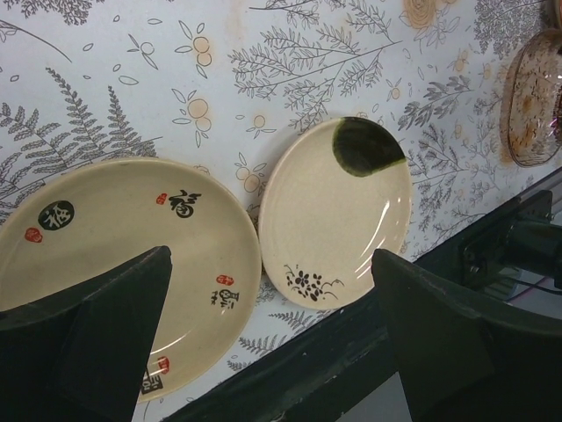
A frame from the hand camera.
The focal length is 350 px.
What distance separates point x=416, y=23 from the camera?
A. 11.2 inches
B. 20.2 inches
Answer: A.
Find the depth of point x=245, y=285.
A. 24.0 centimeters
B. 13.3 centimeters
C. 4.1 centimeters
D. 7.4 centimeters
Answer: A.
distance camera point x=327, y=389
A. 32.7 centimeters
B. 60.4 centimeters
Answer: A.
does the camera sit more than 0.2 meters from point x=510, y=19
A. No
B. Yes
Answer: B.
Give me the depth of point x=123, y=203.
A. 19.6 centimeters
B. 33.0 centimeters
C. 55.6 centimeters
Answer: A.
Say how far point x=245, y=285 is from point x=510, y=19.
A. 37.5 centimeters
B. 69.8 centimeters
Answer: A.
